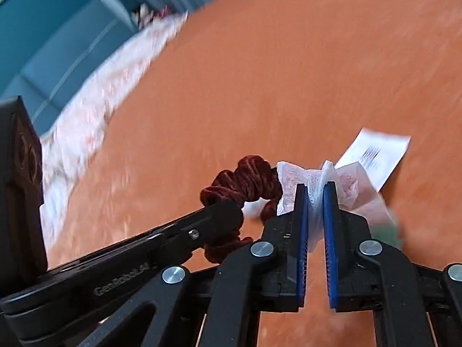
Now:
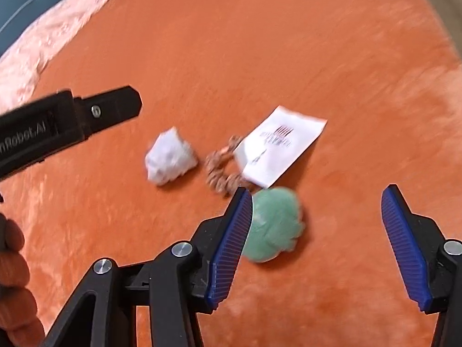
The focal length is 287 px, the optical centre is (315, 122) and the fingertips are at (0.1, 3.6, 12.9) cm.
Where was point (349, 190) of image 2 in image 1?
[439, 201]
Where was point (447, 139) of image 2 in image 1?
out of view
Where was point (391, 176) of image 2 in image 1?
out of view
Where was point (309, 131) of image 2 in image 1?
[395, 149]
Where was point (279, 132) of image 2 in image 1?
[368, 154]
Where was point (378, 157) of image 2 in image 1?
[461, 166]
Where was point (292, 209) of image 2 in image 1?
[390, 226]
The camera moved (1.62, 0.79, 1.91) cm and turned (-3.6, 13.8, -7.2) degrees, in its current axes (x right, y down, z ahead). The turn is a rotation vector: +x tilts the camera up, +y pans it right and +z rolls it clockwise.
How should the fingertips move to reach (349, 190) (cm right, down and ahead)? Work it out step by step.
In image 1: (439, 201)
Lens distortion: too large to triangulate
Depth by eye ≈ 26.8 cm
Right of the camera = (x - centre x) * depth / focal length = (349 - 315) * 26.8 / 287 = 3.2 cm
Down from the camera = (y - centre y) * depth / focal length = (190 - 122) * 26.8 / 287 = 6.3 cm
From the fingertips = (right, down, depth) - fingertips = (3.2, 6.3, 26.8) - (0.1, 3.6, 12.9) = (3.1, 2.7, 13.9) cm
Between the fingers? no
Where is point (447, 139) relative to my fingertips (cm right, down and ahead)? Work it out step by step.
In image 1: out of view, so can't triangulate
Depth by eye ≈ 28.0 cm
Right of the camera ≈ 13.9 cm
Down from the camera ≈ 1.8 cm
From the fingertips = (right, down, depth) - fingertips = (13.9, 1.8, 28.0) - (0.1, 3.6, 12.9) = (13.8, -1.8, 15.1) cm
Between the fingers? no
